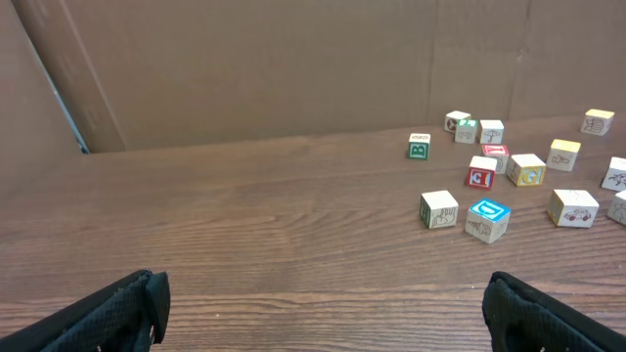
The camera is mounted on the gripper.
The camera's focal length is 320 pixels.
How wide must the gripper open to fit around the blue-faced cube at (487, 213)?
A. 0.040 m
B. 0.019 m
A. 0.040 m
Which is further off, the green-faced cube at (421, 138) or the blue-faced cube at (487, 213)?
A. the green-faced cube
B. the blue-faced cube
A. the green-faced cube
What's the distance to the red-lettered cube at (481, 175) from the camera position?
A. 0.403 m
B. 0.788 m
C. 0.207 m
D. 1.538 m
A. 0.403 m
